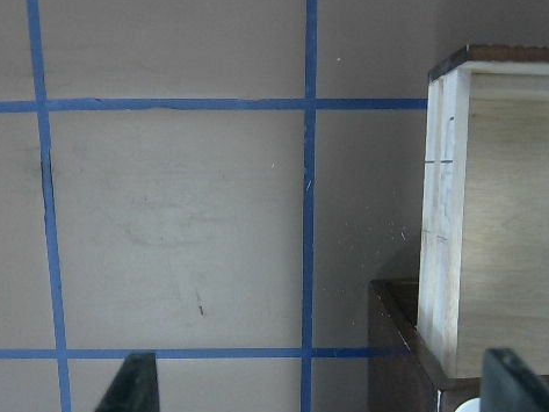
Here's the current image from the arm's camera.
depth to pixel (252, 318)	517 millimeters
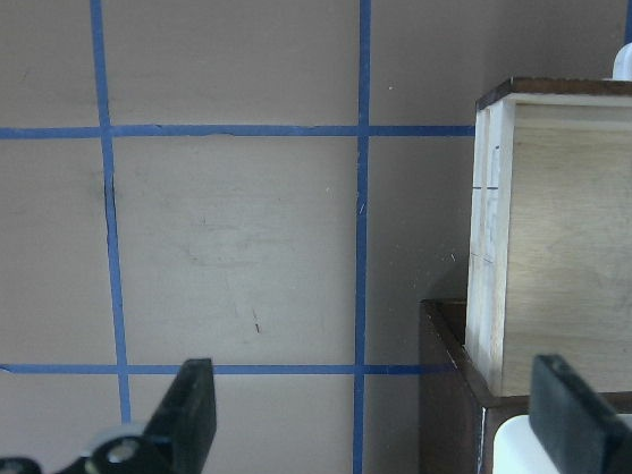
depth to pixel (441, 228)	503 millimeters
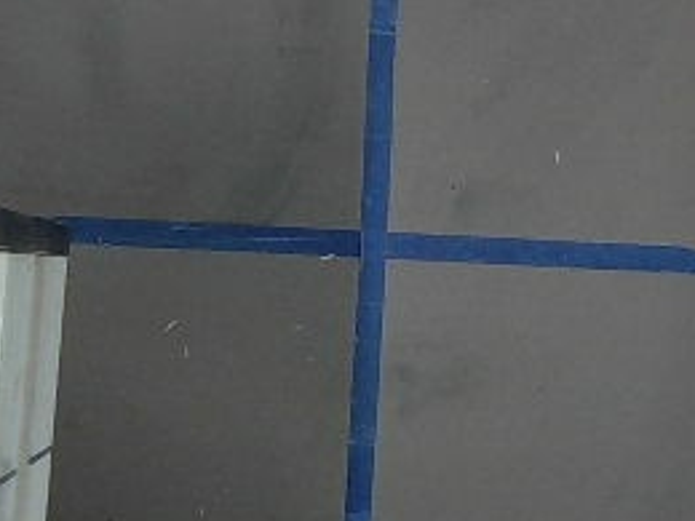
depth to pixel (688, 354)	461 millimeters
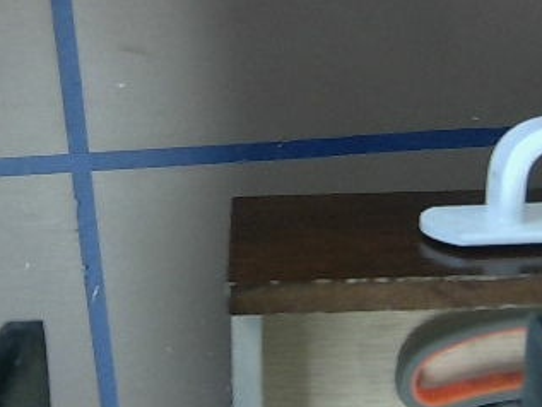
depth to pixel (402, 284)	216 millimeters
